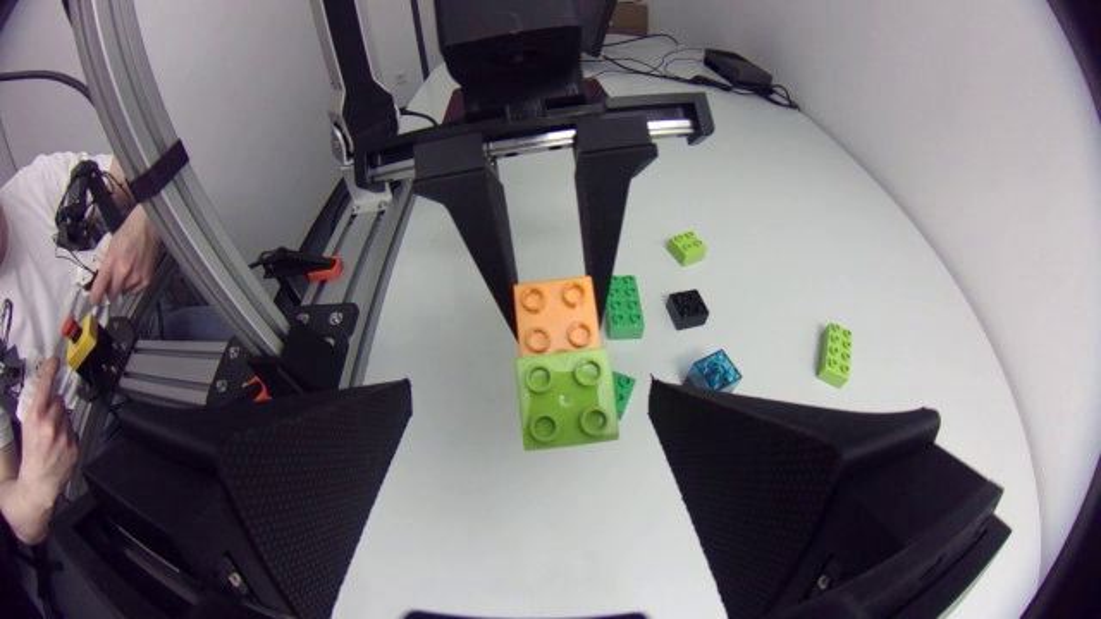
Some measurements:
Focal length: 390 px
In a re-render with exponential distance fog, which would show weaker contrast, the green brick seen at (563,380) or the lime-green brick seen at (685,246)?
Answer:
The lime-green brick
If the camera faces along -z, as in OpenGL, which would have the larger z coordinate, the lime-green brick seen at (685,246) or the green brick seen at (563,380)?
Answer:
The green brick
